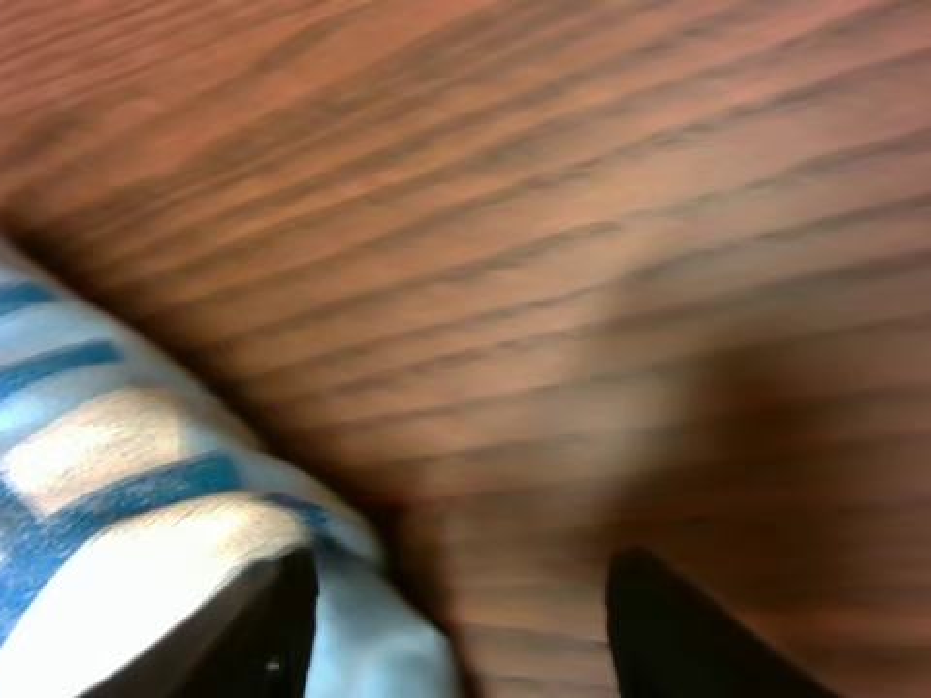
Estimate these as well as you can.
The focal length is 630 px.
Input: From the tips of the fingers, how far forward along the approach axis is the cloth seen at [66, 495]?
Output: The cloth seen at [66, 495]: 1.2 centimetres.
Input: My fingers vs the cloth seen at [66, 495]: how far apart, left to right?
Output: My estimate is 6.5 centimetres to the left.
